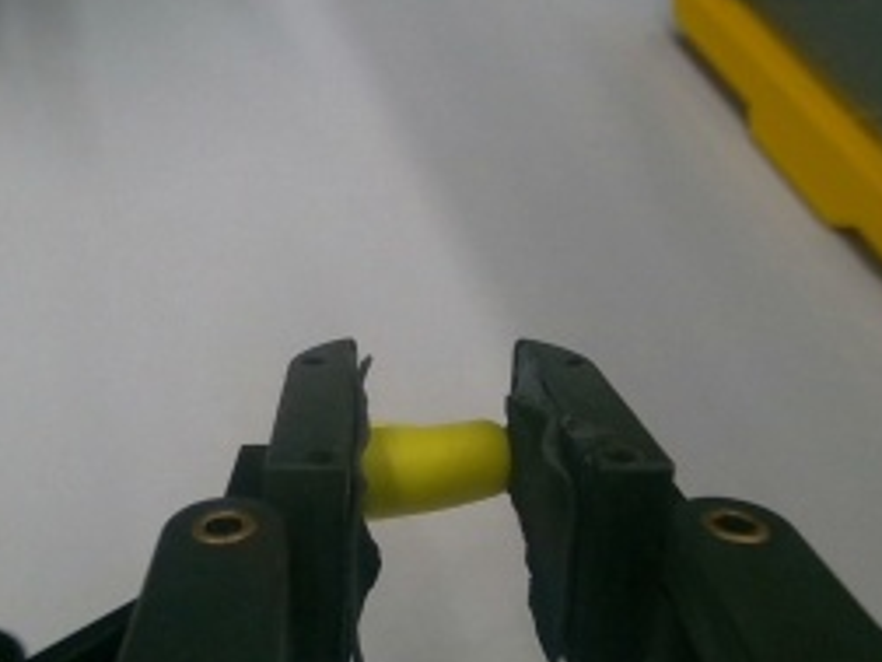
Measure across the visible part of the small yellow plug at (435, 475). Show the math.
Actual span ~ 1.1 cm
Edges: (434, 426), (437, 510)
Span in the image = sqrt((437 - 434)**2 + (510 - 426)**2) = 84 px
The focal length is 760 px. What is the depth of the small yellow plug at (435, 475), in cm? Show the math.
Depth = focal length * actual span / span in the image = 760 * 1.1 / 84 = 10.0 cm
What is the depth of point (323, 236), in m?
0.222
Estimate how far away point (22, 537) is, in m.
0.156
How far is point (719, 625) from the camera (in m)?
0.061
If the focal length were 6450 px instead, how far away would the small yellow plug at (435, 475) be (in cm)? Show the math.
Depth = focal length * actual span / span in the image = 6450 * 1.1 / 84 = 84.5 cm
